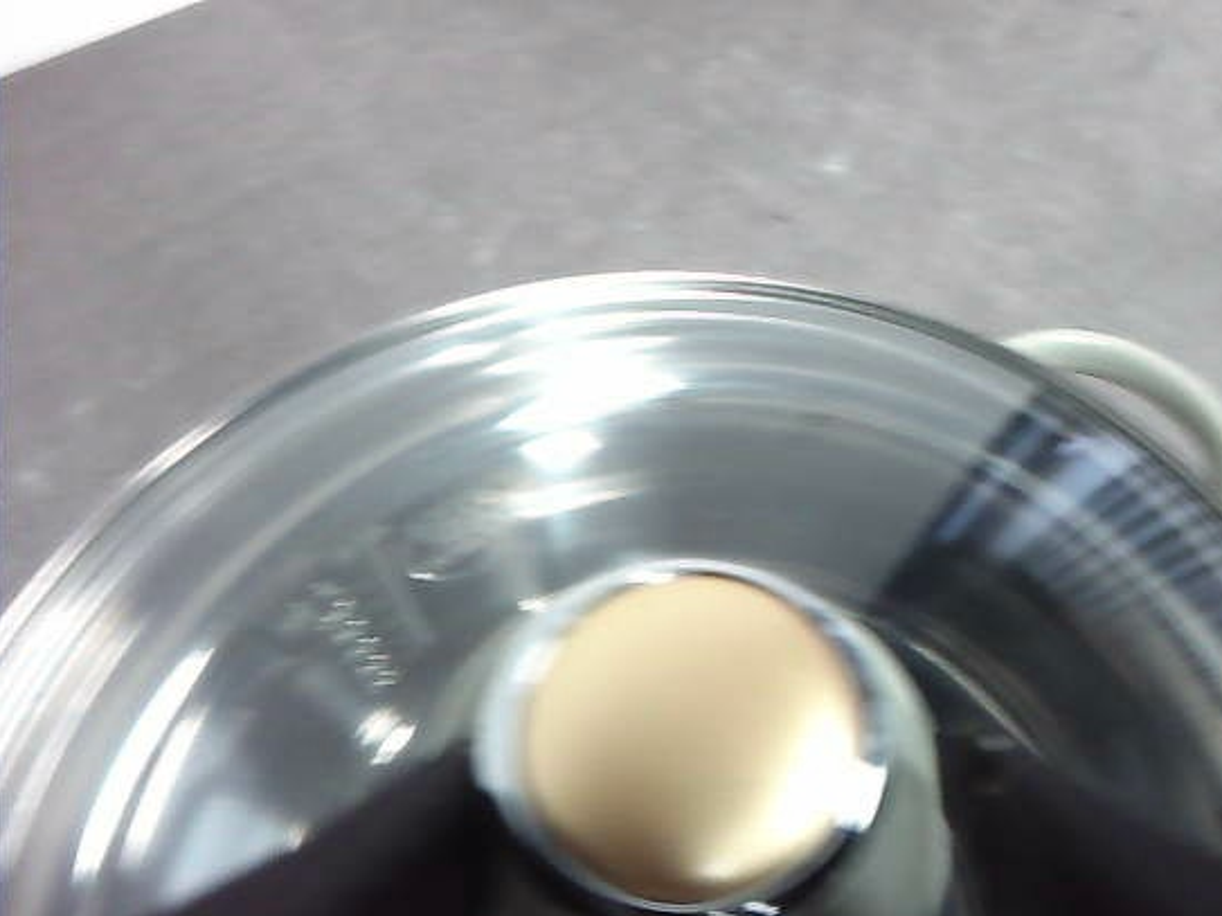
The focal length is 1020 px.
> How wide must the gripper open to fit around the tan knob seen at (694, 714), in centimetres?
about 4 cm
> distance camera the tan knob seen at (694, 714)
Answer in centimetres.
about 12 cm
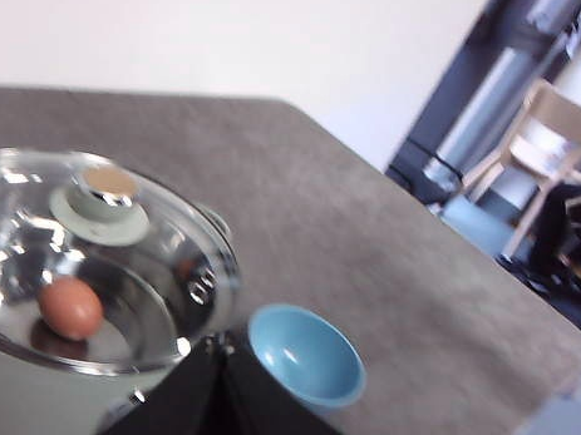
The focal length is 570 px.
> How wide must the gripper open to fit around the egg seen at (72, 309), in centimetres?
about 4 cm
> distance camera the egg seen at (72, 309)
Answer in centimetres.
about 47 cm
